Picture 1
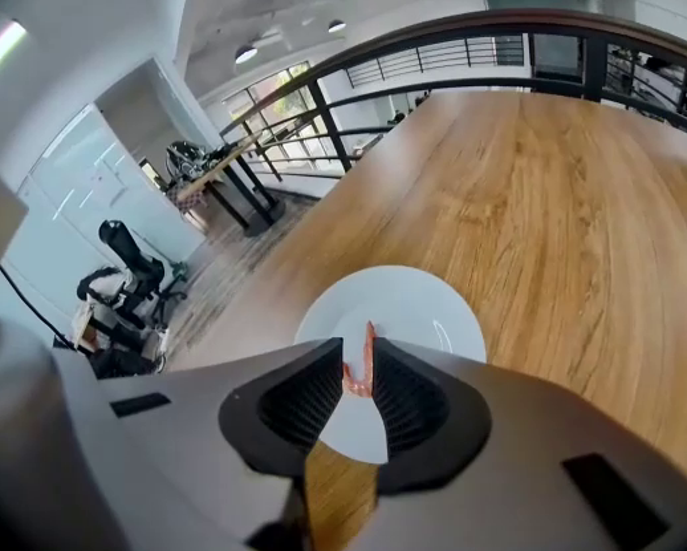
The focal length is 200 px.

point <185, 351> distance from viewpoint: 139 centimetres
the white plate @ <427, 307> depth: 16 centimetres
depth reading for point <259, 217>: 191 centimetres
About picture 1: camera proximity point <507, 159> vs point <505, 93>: point <507, 159>
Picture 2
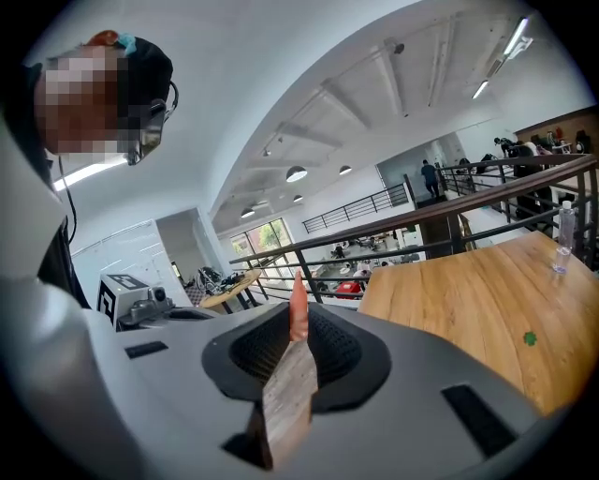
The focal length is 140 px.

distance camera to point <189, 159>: 217 centimetres
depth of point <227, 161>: 145 centimetres
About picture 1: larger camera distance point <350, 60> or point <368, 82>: point <368, 82>
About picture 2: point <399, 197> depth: 456 centimetres
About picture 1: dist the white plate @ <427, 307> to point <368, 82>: 725 centimetres
